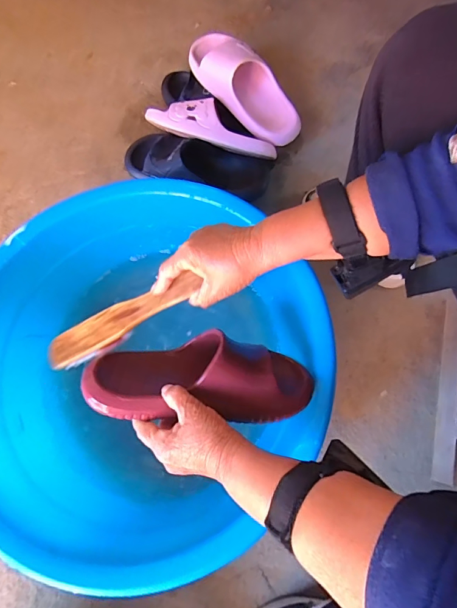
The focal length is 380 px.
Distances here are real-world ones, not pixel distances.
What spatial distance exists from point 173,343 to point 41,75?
0.664m

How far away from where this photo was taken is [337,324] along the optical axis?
2.154 ft

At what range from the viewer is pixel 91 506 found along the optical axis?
0.500 meters

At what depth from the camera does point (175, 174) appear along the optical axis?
0.644m

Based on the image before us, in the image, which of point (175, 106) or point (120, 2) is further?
point (120, 2)

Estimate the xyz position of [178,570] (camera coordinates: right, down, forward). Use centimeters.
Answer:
(-4.7, 25.2, 40.9)

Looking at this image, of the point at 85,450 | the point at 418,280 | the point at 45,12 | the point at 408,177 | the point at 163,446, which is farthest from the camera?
the point at 45,12

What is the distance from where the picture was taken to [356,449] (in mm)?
580

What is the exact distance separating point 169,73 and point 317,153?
1.147 feet

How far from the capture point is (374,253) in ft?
1.078

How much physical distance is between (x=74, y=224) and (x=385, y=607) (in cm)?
51.5

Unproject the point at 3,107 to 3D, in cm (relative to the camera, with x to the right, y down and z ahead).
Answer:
(-47.3, -41.8, 77.6)

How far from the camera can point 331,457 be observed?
343 mm

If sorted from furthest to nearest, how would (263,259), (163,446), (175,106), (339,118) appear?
(339,118)
(175,106)
(163,446)
(263,259)

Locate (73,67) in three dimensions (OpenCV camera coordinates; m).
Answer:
(-0.339, -0.525, 0.793)

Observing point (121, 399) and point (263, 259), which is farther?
point (121, 399)

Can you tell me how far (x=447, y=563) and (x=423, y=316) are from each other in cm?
46.9

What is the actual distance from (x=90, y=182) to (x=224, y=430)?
55.8 centimetres

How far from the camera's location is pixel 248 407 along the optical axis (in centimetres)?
41.1

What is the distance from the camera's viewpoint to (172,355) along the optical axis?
46.2cm

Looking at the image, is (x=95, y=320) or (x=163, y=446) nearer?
(x=163, y=446)

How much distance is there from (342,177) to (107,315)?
0.513 meters

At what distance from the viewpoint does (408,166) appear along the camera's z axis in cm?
29.1
